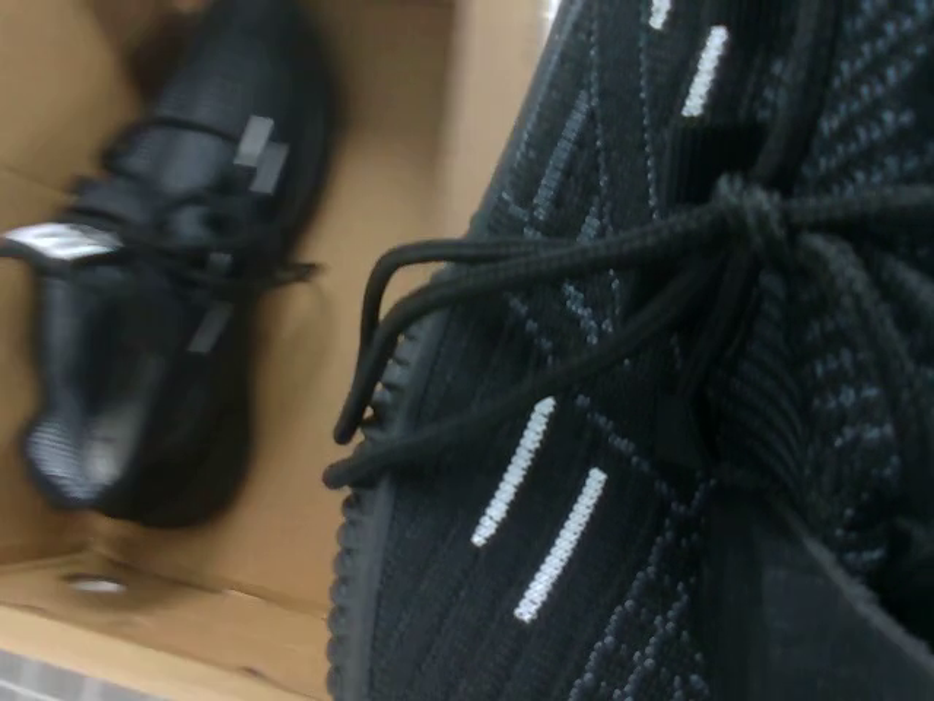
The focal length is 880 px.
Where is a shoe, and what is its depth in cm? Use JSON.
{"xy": [153, 266], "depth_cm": 37.1}
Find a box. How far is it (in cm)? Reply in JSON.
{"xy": [212, 612], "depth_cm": 40.8}
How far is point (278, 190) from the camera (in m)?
0.404
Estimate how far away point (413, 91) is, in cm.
43.7
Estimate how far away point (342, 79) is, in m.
0.443
